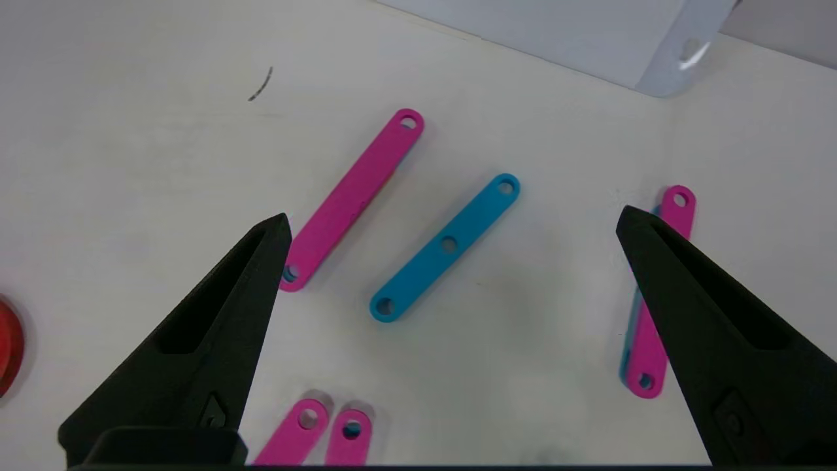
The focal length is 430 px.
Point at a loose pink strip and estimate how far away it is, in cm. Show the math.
Position in the image: (354, 195)
Opposite edges: (334, 188), (362, 211)
Size in pixels = sqrt((362 - 334)^2 + (211 - 188)^2) = 36 px
Actual size: about 2.1 cm
Depth = focal length * actual size / size in pixels = 430 * 2.1 / 36 = 25.1 cm
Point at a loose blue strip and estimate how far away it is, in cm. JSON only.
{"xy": [444, 245], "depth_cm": 24.7}
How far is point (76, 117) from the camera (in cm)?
24.8
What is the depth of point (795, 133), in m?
0.297
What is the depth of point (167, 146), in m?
0.249
